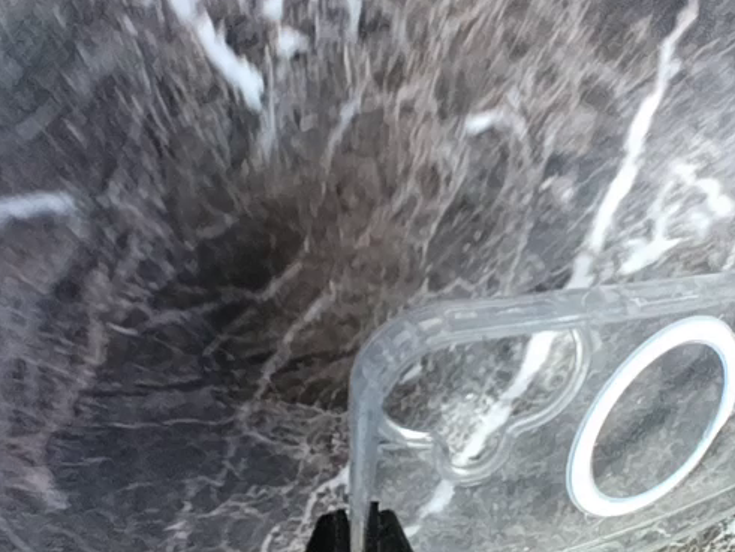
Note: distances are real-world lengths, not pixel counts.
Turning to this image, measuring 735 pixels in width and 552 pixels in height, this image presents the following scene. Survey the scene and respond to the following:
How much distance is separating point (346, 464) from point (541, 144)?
9.4 cm

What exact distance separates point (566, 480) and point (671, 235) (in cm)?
7.1

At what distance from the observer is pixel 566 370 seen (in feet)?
0.388

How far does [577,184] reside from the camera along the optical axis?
11.8cm

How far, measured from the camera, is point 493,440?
12.2 centimetres

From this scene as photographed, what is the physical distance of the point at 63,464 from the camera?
0.414 feet

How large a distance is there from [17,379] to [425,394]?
0.114 metres

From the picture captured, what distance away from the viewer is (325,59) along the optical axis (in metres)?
0.111

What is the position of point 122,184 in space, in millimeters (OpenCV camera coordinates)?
(-60, -22, 114)

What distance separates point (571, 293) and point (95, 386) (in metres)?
0.126

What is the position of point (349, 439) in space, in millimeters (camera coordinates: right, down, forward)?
(-4, 42, 127)

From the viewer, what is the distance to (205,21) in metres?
0.108

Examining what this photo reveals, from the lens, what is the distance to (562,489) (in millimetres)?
125

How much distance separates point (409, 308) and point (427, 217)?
2.2cm

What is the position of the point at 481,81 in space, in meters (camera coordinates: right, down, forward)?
(0.027, -0.046, 0.113)

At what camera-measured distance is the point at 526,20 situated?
0.363 feet

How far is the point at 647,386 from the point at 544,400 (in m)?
0.030

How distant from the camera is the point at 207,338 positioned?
0.121 metres
